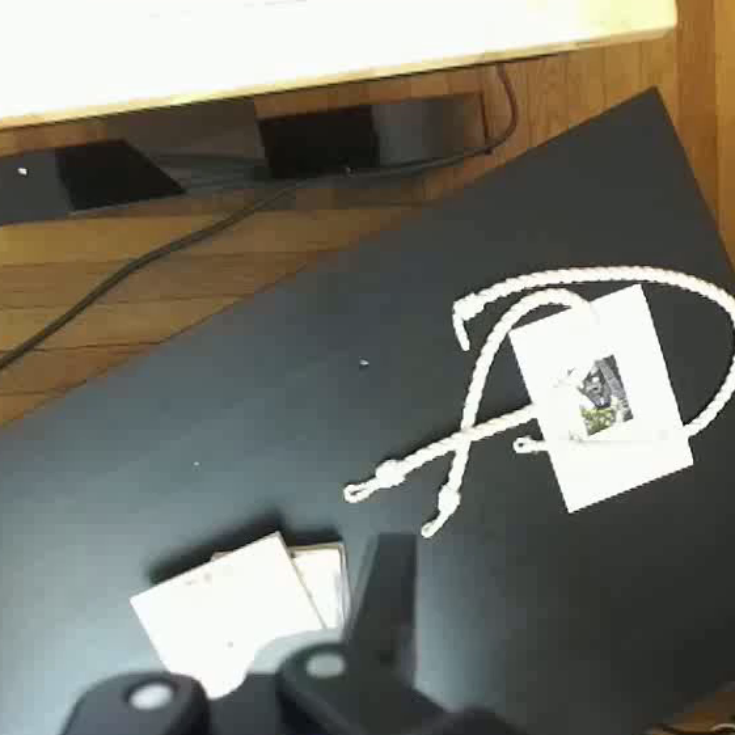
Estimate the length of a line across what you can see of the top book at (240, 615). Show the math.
True span ~ 13.8 cm
Endpoints: (159, 656), (303, 584)
Span in pixels = sqrt((303 - 159)**2 + (656 - 584)**2) = 161 px
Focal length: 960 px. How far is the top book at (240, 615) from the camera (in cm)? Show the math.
Distance = focal length * true span / span in pixels = 960 * 13.8 / 161 = 82.3 cm
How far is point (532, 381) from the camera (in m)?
0.87
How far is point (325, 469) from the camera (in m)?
0.85
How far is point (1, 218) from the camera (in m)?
1.06
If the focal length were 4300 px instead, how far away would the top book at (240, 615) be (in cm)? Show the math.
Distance = focal length * true span / span in pixels = 4300 * 13.8 / 161 = 368.6 cm
